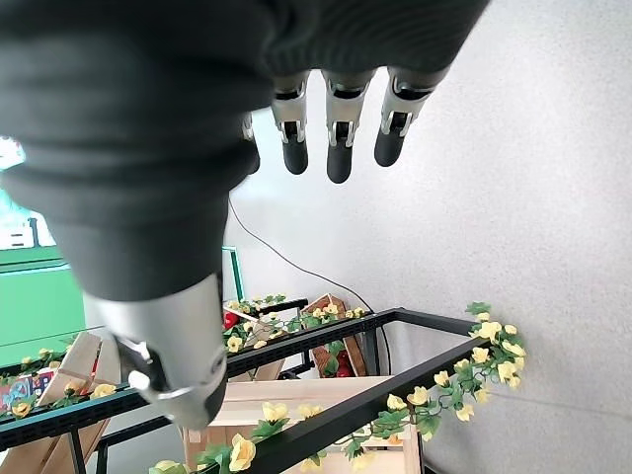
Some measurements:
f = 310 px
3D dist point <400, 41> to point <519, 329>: 764 millimetres
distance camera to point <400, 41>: 68 millimetres
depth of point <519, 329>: 657 millimetres
